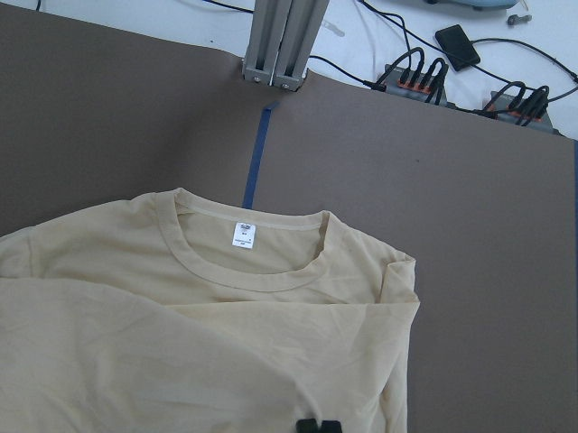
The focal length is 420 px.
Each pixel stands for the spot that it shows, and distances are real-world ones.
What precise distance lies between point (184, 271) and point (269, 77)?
0.747 feet

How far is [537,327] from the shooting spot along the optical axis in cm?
46.5

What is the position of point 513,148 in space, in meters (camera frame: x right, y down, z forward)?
(0.278, -0.088, 0.521)

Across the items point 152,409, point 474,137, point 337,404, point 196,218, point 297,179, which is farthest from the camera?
point 474,137

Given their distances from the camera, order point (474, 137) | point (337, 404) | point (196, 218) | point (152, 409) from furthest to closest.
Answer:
1. point (474, 137)
2. point (196, 218)
3. point (337, 404)
4. point (152, 409)

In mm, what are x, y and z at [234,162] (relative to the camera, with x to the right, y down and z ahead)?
(-59, -60, 450)

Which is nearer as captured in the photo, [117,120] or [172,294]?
[172,294]

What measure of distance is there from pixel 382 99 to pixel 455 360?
12.01 inches

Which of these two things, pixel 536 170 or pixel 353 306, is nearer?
pixel 353 306

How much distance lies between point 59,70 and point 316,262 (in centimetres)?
33.8

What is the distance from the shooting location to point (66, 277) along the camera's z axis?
1.283ft

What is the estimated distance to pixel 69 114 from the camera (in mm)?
432

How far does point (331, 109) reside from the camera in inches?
19.21

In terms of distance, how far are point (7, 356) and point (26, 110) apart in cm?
24.4

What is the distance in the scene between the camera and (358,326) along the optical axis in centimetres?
42.7

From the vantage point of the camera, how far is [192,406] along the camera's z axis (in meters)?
0.32

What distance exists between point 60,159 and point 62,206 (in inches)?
1.93

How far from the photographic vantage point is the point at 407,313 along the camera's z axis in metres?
0.42

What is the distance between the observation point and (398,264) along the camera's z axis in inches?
17.34

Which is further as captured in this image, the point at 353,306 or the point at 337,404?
the point at 353,306

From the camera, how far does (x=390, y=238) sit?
0.46m

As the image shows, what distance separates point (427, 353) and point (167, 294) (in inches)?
10.67

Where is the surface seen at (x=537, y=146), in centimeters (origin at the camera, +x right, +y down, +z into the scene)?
(31.3, -9.1, 52.8)
